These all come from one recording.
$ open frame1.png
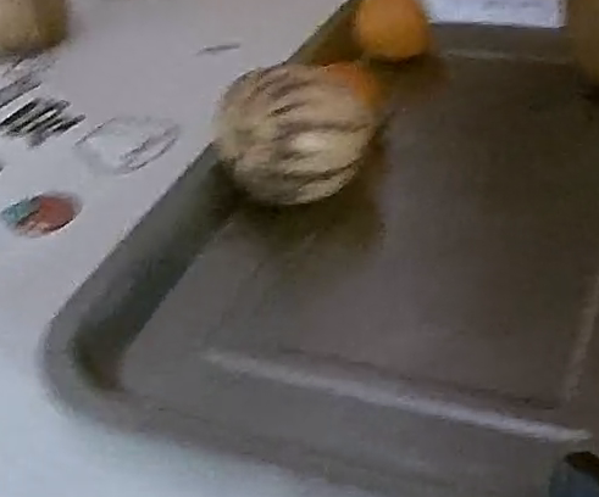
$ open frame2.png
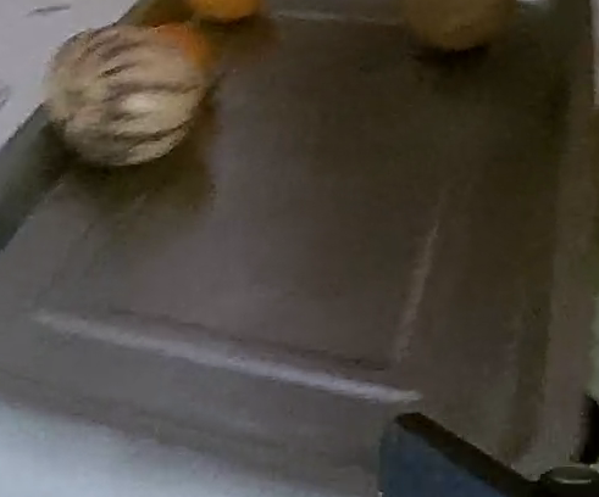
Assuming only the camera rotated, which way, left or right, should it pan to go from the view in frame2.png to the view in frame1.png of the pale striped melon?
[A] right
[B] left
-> [B]
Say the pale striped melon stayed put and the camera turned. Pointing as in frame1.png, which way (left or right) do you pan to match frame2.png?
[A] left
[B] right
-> [B]
